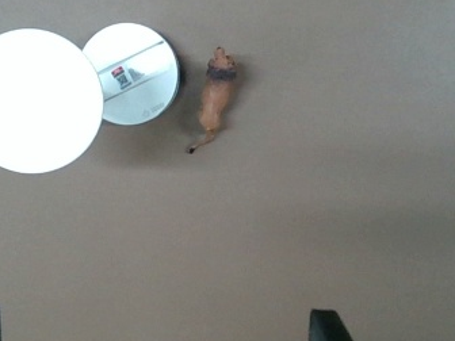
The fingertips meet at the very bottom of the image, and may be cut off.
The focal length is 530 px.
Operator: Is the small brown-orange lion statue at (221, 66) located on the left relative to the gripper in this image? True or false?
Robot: False
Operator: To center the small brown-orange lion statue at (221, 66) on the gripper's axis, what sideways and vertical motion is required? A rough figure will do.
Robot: The gripper should go 4 cm right and 11 cm up.
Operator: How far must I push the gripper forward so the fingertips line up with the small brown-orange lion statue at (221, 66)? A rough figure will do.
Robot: Around 41 cm to go.
